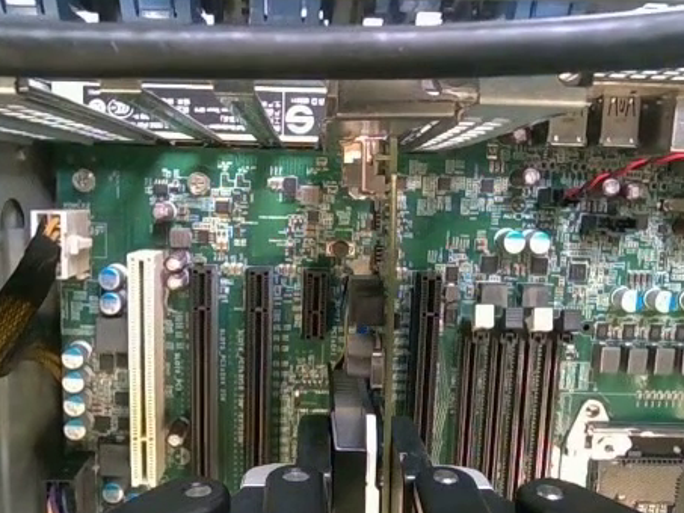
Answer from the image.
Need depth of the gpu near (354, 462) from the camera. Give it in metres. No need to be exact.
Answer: The gpu near (354, 462) sits about 0.13 m away.
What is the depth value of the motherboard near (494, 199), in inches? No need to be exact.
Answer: 9 in from the camera.
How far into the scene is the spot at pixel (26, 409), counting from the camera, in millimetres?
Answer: 205 mm, roughly.
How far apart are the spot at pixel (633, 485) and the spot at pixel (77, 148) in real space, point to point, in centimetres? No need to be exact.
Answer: Somewhere around 25 cm.
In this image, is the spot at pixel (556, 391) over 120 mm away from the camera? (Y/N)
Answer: Y
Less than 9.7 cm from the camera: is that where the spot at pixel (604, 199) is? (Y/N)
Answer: N
